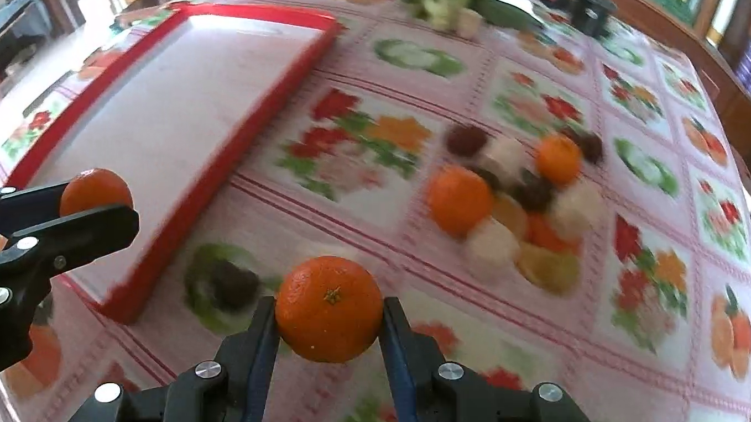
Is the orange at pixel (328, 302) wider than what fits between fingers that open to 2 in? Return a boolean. false
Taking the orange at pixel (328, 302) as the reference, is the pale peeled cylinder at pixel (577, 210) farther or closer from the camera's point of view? farther
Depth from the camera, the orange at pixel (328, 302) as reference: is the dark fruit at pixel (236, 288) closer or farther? farther
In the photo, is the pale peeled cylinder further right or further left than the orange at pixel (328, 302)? right
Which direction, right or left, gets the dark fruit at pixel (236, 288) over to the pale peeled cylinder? right
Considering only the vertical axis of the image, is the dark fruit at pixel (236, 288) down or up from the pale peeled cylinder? down
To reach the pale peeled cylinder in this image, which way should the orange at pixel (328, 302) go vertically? up
